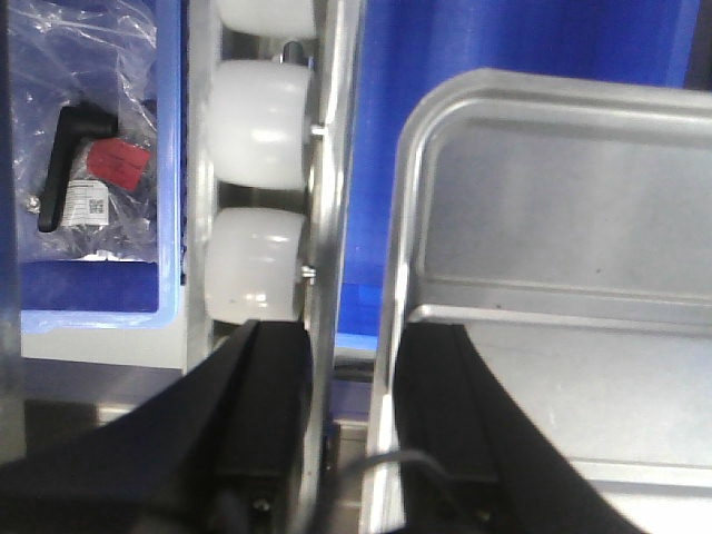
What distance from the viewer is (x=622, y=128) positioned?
11.8 centimetres

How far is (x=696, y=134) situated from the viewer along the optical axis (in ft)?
0.39

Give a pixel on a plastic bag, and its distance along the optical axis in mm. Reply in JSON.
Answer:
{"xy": [83, 168], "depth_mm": 576}

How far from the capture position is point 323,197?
0.472 ft

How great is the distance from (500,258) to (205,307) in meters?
0.07

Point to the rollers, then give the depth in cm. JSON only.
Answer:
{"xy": [261, 124], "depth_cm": 12.8}

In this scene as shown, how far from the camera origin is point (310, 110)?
0.13m

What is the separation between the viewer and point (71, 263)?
2.030 ft

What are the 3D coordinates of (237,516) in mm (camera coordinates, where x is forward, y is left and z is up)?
(77, 15, -38)

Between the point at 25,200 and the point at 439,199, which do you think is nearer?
the point at 439,199

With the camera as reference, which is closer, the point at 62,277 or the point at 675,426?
the point at 675,426

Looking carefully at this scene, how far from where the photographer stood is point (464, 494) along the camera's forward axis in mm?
73

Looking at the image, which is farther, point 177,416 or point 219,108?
point 219,108

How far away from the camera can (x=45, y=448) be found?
6.7 cm

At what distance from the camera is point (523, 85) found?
11.3 centimetres

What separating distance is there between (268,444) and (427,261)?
0.193 feet

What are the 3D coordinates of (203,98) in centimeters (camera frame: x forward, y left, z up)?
(13.5, 3.4, 3.5)

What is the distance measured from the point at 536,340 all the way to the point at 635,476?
1.75 inches

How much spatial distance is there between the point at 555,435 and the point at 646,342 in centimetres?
3.1
